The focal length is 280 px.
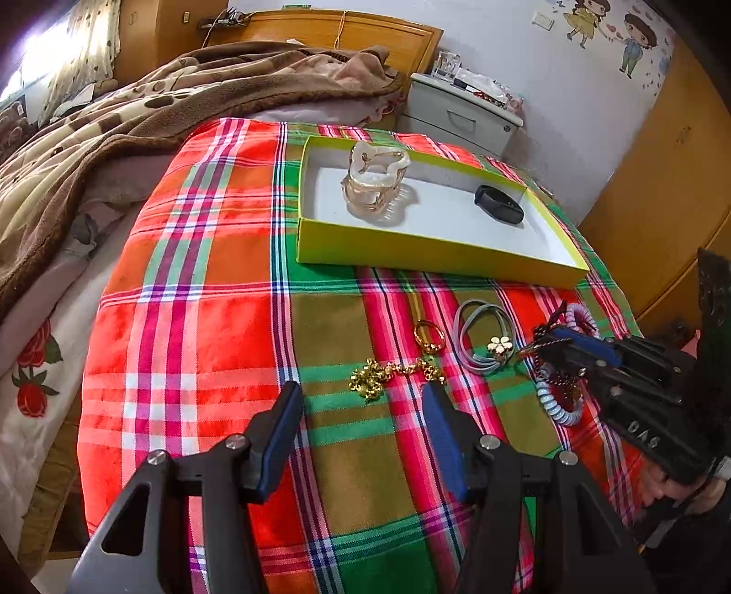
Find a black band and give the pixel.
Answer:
(498, 204)

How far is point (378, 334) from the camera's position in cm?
15.8

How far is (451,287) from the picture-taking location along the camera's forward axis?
19.4 centimetres

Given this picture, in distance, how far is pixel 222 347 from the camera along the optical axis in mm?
128

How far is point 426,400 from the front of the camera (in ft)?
0.376

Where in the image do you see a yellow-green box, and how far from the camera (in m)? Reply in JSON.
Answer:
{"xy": [411, 256], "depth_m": 0.178}

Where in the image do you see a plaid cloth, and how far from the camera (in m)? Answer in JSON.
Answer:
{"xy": [206, 320], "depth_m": 0.134}

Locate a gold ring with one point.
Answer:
[430,336]

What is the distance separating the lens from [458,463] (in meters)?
0.072

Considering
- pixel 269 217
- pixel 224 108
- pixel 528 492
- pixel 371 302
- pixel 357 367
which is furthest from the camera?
pixel 224 108

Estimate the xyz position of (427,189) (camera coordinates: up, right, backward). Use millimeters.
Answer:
(131, 70, -270)

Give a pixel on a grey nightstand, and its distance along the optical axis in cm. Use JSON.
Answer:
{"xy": [457, 114], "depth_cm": 72.3}

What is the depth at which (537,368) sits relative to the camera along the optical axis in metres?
0.168

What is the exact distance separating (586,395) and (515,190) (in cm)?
26.2

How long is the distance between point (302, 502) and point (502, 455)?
8.3cm

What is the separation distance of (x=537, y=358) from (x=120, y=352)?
0.860 feet

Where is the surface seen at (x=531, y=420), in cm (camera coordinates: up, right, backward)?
(-6.7, 10.8, -14.5)

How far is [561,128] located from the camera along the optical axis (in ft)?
2.803

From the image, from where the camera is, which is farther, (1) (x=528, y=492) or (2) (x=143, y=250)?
(2) (x=143, y=250)

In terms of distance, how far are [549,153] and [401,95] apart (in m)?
0.803

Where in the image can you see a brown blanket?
[137,114]

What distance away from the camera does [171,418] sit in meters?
0.102

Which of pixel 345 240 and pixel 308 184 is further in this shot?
pixel 308 184
